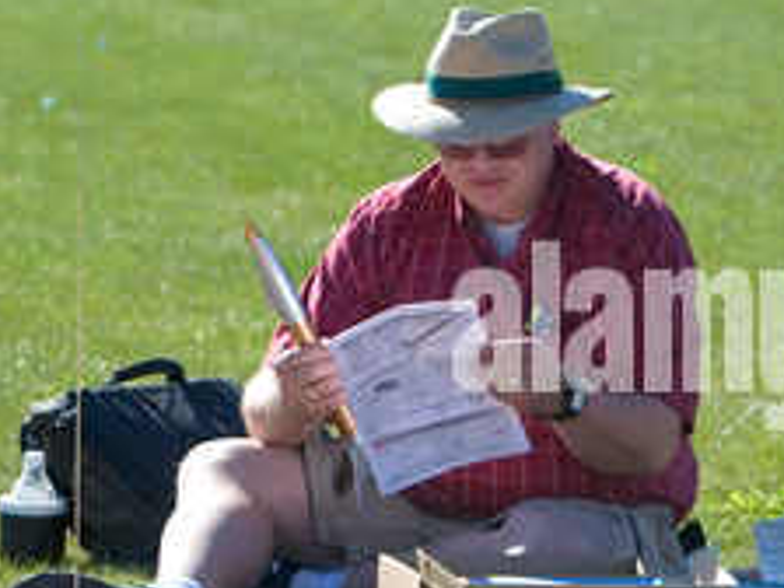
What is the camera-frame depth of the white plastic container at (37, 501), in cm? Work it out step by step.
Opposite edges: (33, 450), (33, 564)
Physical size across the view ≈ 29.6 cm
Size in the image = 564 − 450 = 114 px
Focal length ≈ 5660 px
Depth = focal length × physical size / size in the image = 5660 × 29.6 / 114 = 1469.6 cm
